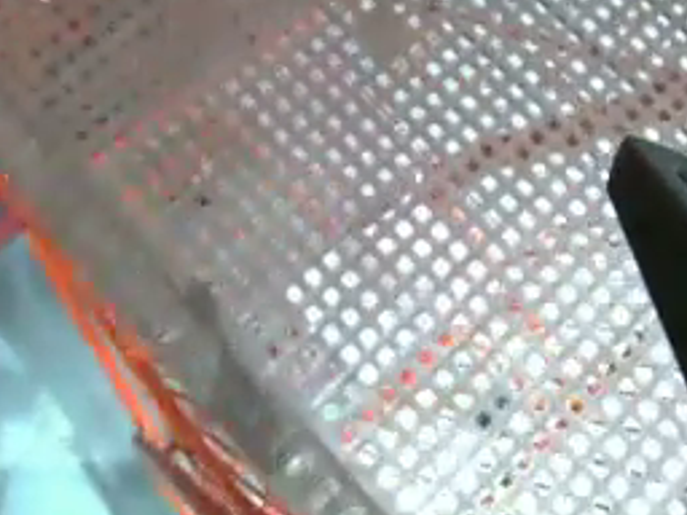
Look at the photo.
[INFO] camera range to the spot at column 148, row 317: 27.9 cm
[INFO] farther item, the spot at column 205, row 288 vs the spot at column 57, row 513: the spot at column 57, row 513
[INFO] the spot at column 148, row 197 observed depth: 36.9 cm
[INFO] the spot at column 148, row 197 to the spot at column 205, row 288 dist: 4.7 cm
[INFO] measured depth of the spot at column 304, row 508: 28.0 cm
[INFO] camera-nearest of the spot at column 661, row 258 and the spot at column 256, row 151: the spot at column 661, row 258
